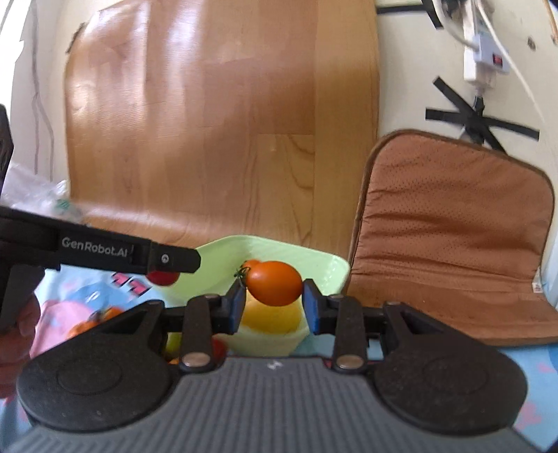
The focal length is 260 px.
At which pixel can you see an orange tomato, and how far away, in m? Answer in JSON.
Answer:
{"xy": [276, 282], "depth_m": 0.133}

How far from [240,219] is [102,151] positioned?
39.4 centimetres

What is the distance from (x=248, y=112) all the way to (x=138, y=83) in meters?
0.26

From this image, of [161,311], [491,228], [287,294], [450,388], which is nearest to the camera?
[450,388]

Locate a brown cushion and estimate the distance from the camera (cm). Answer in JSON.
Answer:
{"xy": [453, 230], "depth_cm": 32.6}

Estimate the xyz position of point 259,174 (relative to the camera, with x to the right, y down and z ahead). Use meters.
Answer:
(-0.020, -0.080, 0.415)

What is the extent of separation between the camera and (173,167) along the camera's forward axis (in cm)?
45.7

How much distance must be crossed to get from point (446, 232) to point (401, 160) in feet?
0.43

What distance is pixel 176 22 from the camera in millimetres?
354

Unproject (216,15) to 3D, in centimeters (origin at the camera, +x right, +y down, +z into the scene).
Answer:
(-9.6, -35.9, 33.2)

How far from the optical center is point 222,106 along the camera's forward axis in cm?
38.2

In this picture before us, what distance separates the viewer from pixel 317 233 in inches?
16.66

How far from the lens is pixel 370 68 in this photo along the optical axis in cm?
29.0

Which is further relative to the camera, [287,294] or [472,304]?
[472,304]

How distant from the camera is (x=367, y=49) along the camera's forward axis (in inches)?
11.06

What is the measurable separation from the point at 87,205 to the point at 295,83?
0.61 metres

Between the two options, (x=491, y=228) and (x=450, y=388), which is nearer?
(x=450, y=388)

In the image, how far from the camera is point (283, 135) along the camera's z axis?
1.227 ft

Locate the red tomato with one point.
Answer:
(162, 277)

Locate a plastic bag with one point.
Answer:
[38,199]

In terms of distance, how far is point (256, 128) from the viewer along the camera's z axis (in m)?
0.38
